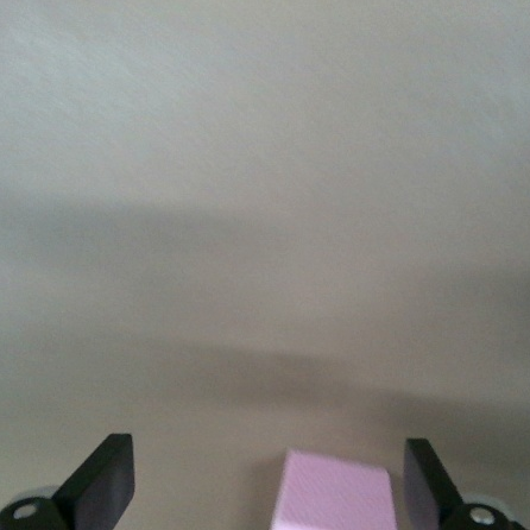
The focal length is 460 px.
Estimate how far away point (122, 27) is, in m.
0.23
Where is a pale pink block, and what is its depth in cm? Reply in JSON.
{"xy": [333, 522], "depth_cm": 22.2}
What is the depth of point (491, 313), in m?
0.24
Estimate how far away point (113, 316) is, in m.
0.26
